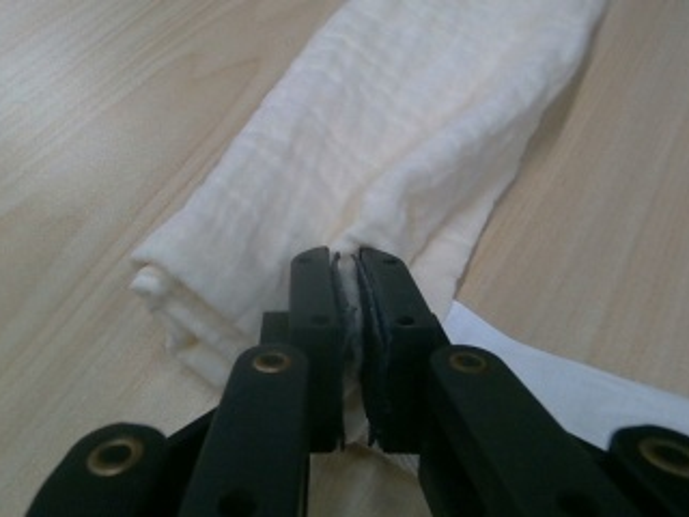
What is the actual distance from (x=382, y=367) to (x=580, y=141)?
111 mm

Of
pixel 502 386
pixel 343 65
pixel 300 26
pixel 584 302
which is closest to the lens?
pixel 502 386

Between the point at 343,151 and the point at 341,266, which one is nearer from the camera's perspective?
the point at 341,266

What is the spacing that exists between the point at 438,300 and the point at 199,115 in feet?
0.32

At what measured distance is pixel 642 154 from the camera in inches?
5.86

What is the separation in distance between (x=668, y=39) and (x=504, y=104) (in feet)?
0.28

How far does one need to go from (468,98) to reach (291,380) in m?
0.11

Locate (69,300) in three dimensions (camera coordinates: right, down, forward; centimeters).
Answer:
(-7.2, 1.1, 11.6)

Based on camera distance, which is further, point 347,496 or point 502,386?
point 347,496

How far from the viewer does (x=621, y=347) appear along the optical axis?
119mm

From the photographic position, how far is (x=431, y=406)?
71 mm

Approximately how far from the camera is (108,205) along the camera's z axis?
131 millimetres

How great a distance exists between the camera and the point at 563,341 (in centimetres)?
11.9

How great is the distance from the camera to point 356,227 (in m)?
0.11

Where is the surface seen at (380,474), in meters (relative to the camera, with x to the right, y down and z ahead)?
(0.007, 0.047, 0.102)

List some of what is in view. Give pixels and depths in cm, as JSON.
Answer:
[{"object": "cloth", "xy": [403, 138], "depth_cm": 13.4}, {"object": "table", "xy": [5, 162], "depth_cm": 13.6}]

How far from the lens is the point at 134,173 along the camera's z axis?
0.449ft

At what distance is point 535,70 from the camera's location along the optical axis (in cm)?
14.8
